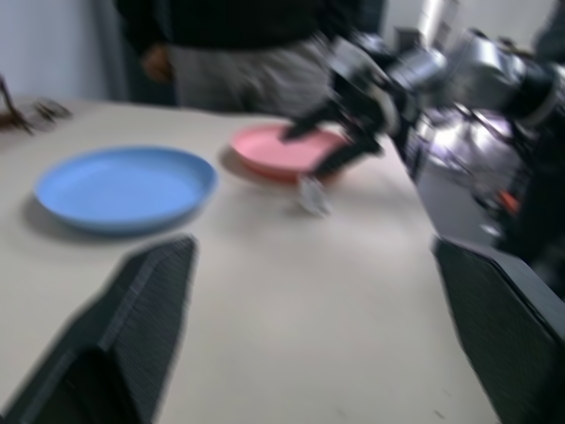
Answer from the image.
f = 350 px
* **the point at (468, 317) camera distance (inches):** 3
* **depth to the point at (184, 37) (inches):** 32
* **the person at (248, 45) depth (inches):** 31
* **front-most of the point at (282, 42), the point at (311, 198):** point at (311, 198)
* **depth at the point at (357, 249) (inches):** 14
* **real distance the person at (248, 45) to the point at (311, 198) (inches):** 21
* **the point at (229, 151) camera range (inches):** 22
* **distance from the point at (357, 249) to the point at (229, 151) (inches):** 11
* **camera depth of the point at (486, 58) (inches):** 14
